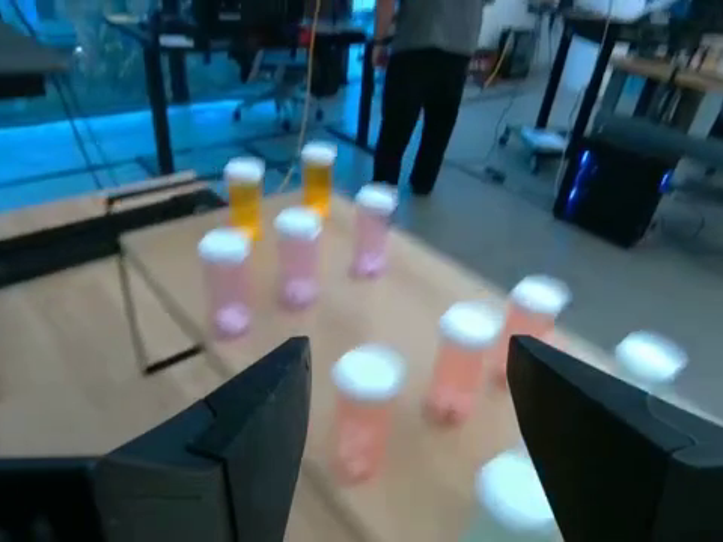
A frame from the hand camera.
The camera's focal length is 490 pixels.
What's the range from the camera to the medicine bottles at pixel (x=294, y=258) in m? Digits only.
0.31

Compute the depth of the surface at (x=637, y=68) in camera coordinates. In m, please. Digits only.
2.49

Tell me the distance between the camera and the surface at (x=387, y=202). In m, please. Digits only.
0.33

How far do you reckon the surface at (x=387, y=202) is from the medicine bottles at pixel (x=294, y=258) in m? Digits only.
0.08

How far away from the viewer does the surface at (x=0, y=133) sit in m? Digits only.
2.99

